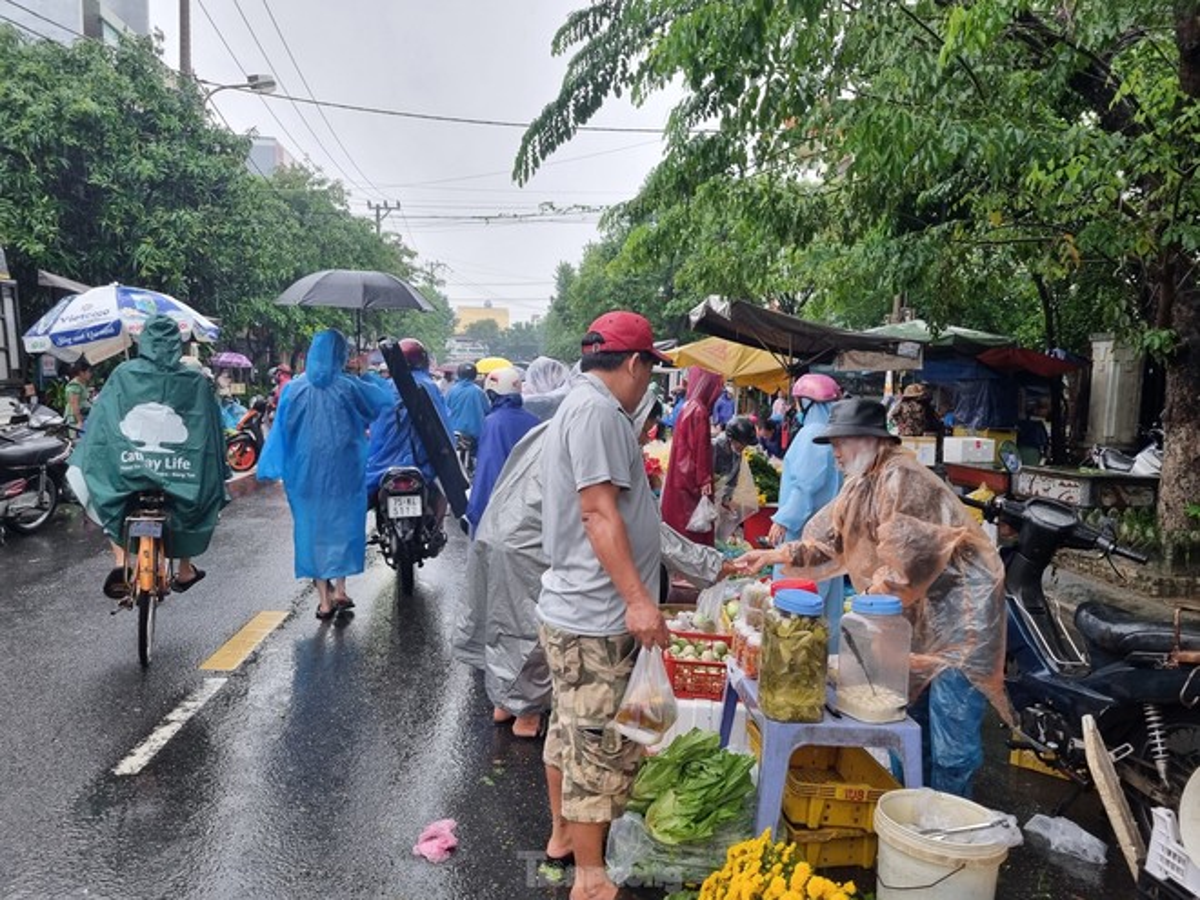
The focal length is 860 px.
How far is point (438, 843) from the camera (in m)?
3.387
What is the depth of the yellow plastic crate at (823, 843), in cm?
324.2
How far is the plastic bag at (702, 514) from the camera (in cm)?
680.1
